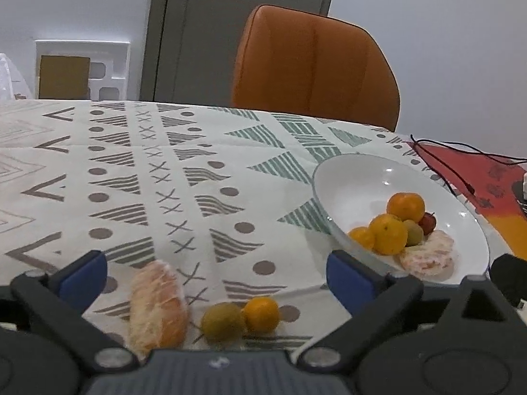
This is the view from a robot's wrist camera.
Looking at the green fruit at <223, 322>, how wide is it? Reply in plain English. My estimate is 28 mm.
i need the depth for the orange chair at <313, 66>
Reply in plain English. 819 mm.
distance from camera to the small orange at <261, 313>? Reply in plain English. Roughly 213 mm.
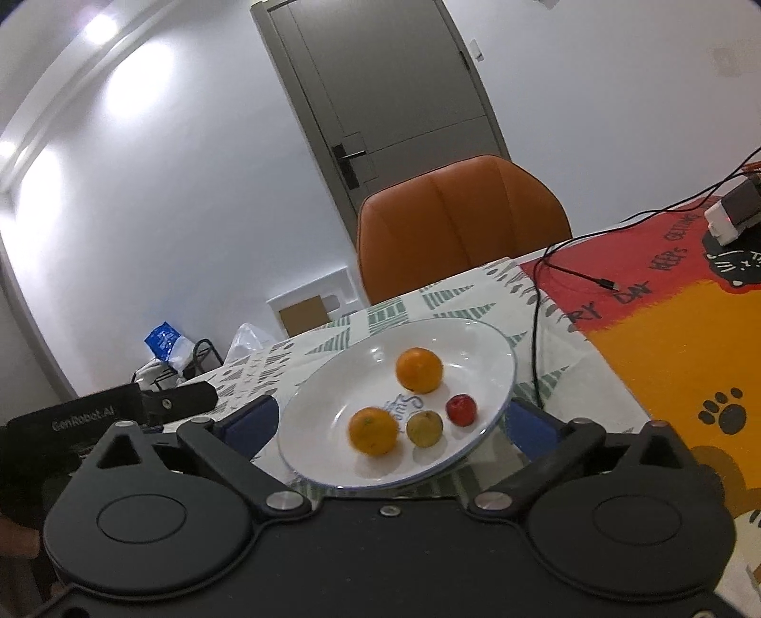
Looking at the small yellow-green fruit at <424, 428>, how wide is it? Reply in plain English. My estimate is 27 mm.
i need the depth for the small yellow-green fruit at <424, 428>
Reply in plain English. 247 mm.
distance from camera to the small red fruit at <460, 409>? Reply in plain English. Roughly 251 mm.
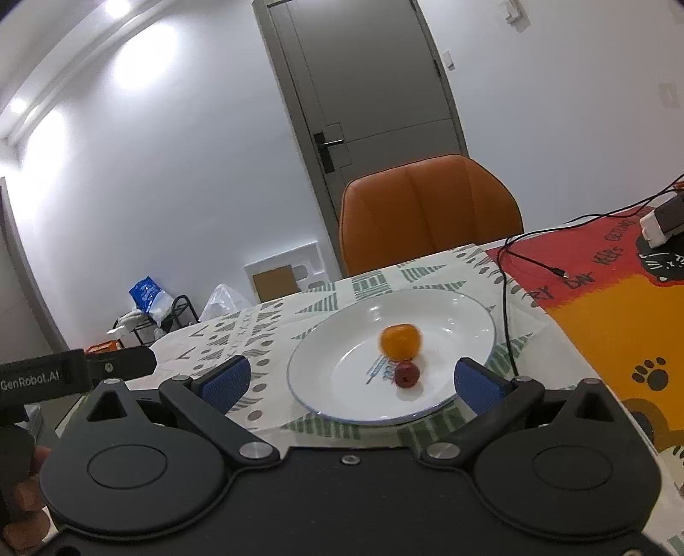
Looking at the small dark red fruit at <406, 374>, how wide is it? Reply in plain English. My estimate is 24 mm.
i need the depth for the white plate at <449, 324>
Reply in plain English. 330 mm.
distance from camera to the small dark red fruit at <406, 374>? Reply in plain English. Roughly 277 mm.
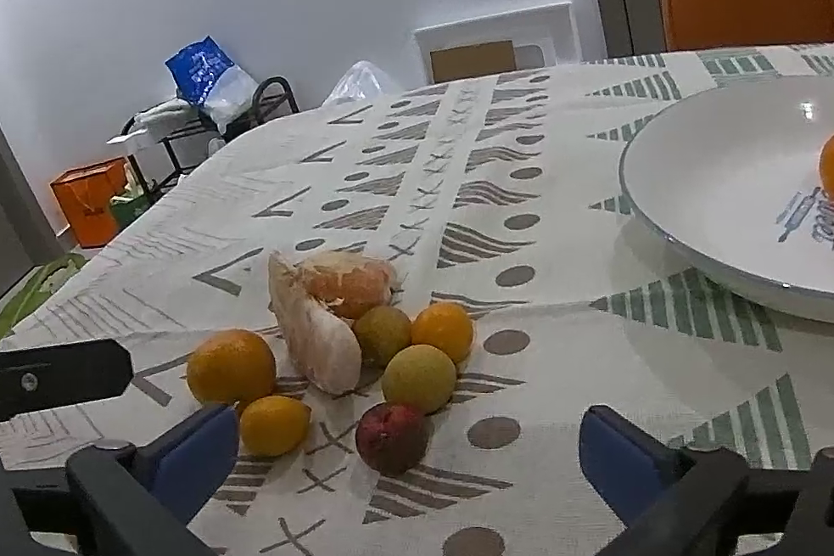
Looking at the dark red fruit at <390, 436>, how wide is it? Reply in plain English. My estimate is 25 mm.
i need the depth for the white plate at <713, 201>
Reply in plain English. 284 mm.
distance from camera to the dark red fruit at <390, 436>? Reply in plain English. Roughly 209 mm.
